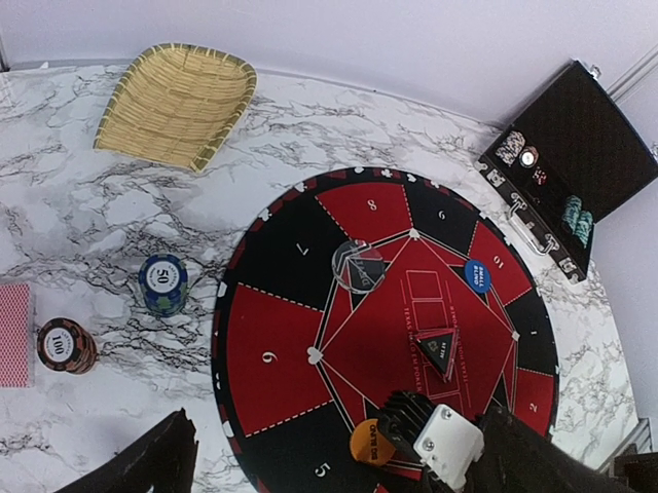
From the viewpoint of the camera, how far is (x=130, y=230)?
301 mm

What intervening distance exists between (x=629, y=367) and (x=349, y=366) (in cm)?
71.5

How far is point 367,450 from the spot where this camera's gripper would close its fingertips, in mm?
242

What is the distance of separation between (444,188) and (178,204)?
0.368 m

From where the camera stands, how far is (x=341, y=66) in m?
0.506

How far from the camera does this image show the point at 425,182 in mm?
485

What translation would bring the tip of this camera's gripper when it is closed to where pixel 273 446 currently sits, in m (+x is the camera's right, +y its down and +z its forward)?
(-0.054, 0.114, 0.174)

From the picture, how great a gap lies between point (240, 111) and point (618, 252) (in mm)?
826

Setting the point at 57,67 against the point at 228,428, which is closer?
the point at 228,428

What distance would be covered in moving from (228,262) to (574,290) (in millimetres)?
592

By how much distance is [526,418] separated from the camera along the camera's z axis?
0.376 metres

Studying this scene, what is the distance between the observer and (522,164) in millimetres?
620

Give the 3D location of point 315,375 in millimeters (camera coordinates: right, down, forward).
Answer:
(-19, 113, 310)

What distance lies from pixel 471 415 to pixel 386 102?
0.490 meters

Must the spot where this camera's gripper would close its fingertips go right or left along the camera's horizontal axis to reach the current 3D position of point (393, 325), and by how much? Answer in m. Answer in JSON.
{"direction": "right", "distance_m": 0.061}

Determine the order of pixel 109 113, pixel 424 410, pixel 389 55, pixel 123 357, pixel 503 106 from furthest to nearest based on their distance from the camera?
pixel 503 106 > pixel 389 55 > pixel 109 113 > pixel 123 357 > pixel 424 410

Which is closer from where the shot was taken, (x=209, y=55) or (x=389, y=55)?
(x=209, y=55)

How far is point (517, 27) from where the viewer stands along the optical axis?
0.449 meters

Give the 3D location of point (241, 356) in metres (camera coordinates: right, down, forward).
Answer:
(-0.084, 0.092, 0.293)

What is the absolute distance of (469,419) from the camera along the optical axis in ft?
1.140

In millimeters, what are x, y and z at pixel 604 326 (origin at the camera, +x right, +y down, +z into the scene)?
(537, 145, 542)

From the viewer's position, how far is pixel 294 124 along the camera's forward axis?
1.447 ft

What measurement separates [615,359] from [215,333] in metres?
0.722

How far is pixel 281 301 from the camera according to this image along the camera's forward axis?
0.330 metres

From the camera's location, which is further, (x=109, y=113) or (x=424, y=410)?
(x=109, y=113)

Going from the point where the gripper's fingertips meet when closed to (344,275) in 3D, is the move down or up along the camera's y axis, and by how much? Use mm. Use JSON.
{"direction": "up", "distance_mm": 30}

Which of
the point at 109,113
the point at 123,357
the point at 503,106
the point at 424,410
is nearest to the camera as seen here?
the point at 424,410
